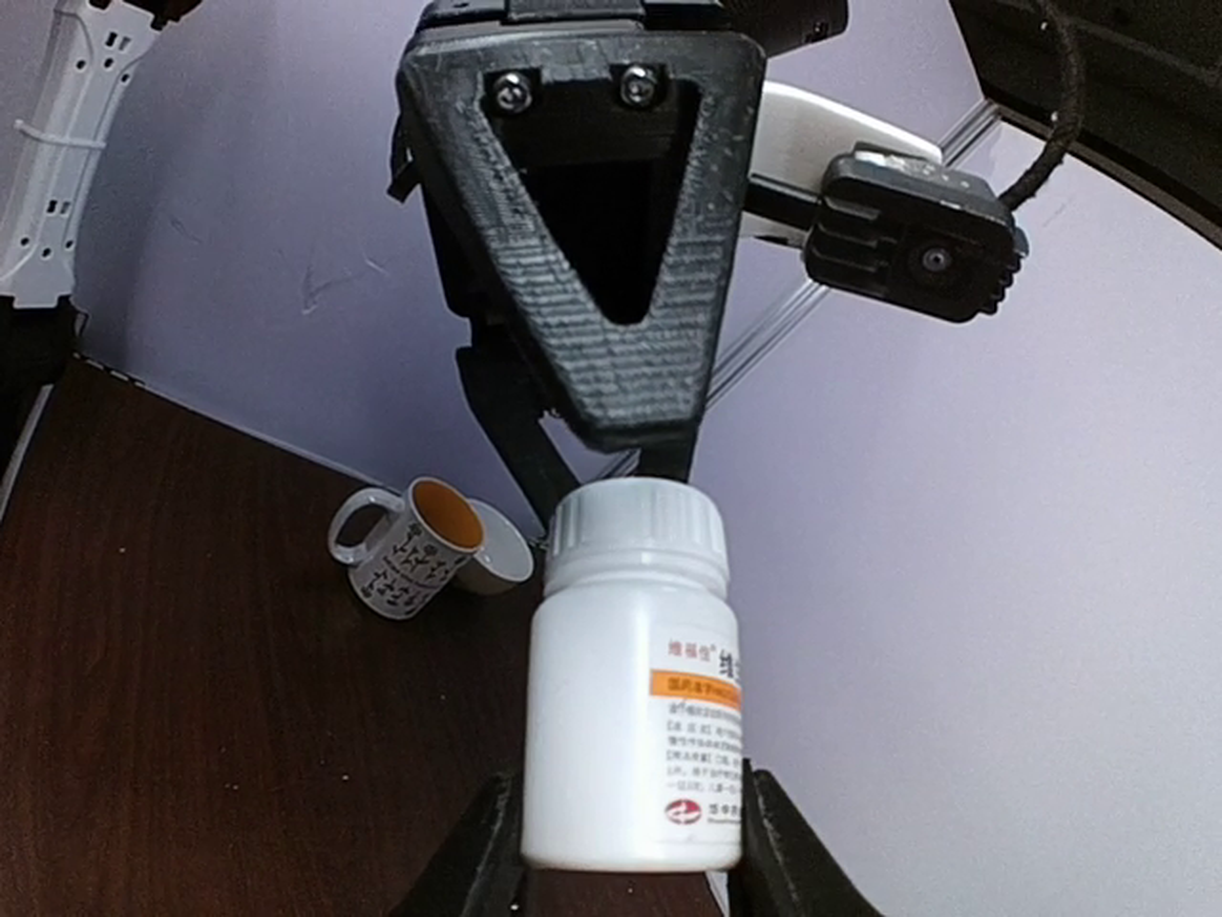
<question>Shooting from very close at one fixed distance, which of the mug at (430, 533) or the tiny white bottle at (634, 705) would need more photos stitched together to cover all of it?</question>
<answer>The mug</answer>
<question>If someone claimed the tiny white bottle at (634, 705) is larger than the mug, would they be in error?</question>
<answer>Yes</answer>
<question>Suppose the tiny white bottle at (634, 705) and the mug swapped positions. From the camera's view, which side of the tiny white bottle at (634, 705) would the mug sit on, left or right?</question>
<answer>Right</answer>
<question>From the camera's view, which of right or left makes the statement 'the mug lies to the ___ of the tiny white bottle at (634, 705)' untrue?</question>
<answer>Right</answer>
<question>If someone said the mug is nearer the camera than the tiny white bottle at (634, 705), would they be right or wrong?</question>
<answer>Wrong</answer>
